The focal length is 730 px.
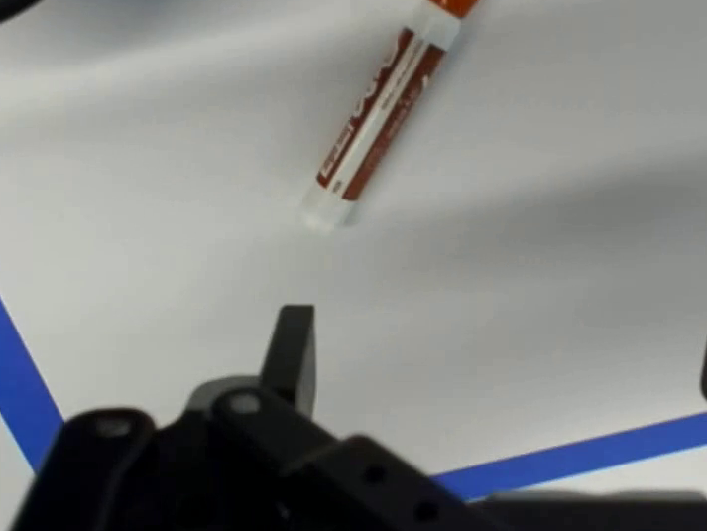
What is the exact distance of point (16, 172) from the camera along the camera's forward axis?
0.271 metres

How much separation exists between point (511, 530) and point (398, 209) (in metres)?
0.213

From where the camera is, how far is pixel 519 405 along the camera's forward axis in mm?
347

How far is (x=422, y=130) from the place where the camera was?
278 mm

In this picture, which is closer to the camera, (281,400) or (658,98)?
(281,400)

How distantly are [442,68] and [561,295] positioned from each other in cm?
11.7

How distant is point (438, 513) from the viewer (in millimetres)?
85

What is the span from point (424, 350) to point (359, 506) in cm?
24.4

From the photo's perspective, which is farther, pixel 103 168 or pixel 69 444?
pixel 103 168

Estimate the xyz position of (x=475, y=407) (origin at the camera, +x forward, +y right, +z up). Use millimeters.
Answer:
(345, 58, -67)

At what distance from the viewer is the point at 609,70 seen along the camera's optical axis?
0.895 ft

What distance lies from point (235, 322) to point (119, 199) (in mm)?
70

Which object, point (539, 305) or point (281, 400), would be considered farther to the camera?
point (539, 305)

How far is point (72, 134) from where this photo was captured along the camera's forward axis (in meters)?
0.266

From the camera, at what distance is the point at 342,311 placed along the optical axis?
0.313 m

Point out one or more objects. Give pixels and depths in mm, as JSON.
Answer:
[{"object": "marker", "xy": [398, 88], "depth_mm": 262}]

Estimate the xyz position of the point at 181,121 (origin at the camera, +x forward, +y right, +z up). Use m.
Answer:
(0.267, -0.063, 0.053)

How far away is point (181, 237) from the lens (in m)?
0.290
